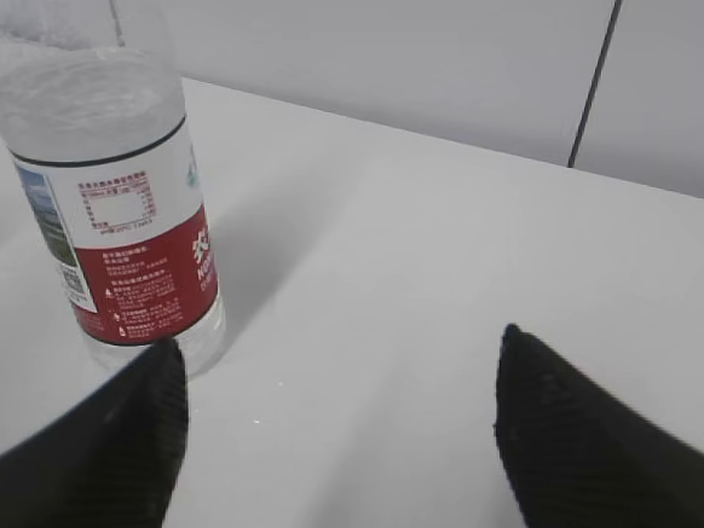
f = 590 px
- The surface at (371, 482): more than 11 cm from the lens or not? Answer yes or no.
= yes
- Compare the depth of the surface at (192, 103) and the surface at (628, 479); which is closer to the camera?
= surface at (628, 479)
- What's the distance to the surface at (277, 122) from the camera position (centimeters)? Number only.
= 48.9
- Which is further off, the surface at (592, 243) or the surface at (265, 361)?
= surface at (592, 243)
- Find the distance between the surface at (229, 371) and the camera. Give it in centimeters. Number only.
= 29.0
